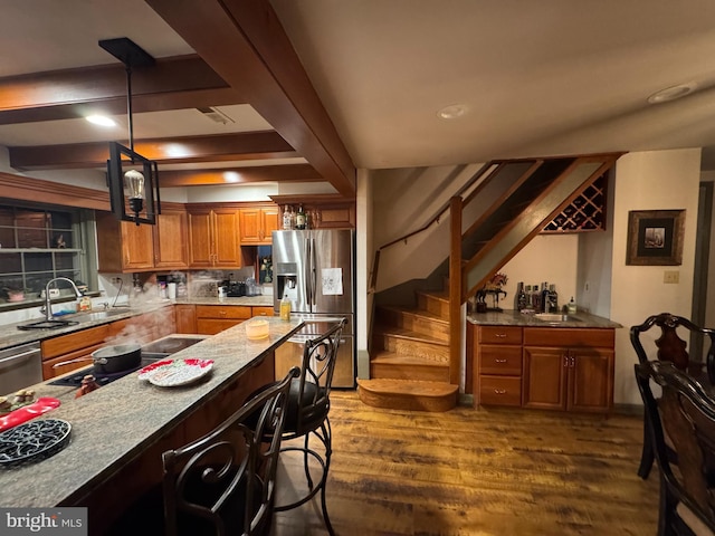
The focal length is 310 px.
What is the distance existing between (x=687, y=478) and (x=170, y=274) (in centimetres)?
502

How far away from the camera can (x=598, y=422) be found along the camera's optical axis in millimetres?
2740

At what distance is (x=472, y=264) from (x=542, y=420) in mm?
1537

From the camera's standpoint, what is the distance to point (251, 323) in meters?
1.90

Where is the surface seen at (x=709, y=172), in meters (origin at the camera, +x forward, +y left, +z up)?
(3.32, -3.79, 1.03)

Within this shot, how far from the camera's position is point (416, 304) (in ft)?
14.2

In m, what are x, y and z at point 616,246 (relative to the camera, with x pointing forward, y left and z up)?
(2.85, -2.38, 0.20)

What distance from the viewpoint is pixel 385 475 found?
2.13 meters

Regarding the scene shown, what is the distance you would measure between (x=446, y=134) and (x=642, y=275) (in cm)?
230

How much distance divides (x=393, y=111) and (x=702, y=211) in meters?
3.86

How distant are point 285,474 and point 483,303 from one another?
2.50 metres

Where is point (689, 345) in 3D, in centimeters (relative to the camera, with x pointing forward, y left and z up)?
(320, -344, -80)

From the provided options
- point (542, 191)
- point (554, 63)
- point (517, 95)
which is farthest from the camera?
point (542, 191)

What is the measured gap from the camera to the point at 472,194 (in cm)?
336

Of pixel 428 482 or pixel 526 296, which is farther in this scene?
pixel 526 296

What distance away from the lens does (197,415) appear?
1488 millimetres

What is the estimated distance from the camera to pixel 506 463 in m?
2.23

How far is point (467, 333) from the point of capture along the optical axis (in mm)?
3057

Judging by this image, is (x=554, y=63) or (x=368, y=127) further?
(x=368, y=127)

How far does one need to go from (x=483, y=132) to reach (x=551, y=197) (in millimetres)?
1176

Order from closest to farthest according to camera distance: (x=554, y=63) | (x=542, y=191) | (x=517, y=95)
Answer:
1. (x=554, y=63)
2. (x=517, y=95)
3. (x=542, y=191)

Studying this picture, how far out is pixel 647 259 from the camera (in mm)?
2809

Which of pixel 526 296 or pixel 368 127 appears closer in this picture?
pixel 368 127
